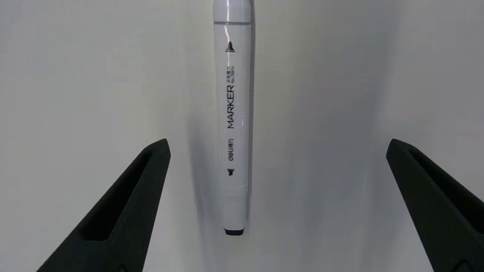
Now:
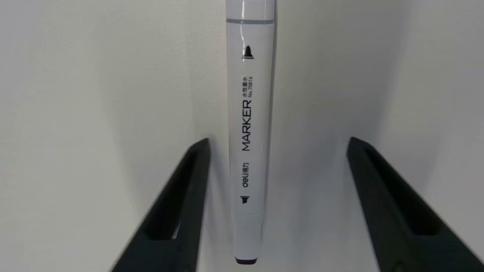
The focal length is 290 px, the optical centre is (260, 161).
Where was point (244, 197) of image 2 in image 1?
[230, 170]
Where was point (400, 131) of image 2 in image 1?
[361, 115]
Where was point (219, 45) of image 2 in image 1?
[210, 43]
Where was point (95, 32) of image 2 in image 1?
[112, 33]
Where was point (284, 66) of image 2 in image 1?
[262, 60]
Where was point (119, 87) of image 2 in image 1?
[130, 77]
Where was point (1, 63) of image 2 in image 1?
[37, 58]
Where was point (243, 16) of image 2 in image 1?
[228, 19]
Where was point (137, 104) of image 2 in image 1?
[143, 92]
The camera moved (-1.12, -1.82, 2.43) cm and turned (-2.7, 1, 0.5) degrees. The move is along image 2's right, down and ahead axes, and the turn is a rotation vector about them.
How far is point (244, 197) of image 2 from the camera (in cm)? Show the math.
Same point in image 1: (230, 170)
Lens distortion: small
With the camera's turn undone = (230, 170) rotated by (2.7, -1, -0.5) degrees = (225, 157)
Disparity in y = 157 − 197 = -40 px
Pixels from centre = 157 − 161 = -4 px
Depth = (focal length × move down − pixels from centre × move ahead) / disparity = (290 × (-1.82) − (-4) × 2.43) / (-40) = (-527.8 − (-9.72)) / (-40) = -518.08 / (-40) = 13.0 cm
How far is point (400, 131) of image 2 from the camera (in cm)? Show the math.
Same point in image 1: (361, 115)
Lens distortion: small
With the camera's turn undone = (361, 115) rotated by (2.7, -1, -0.5) degrees = (356, 100)
Disparity in x = 356 − 400 = -44 px
Pixels from centre = 356 − 260 = 96 px
Depth = (focal length × move right − pixels from centre × move ahead) / disparity = (290 × (-1.12) − 96 × 2.43) / (-44) = (-324.8 − 233.28) / (-44) = -558.08 / (-44) = 12.7 cm
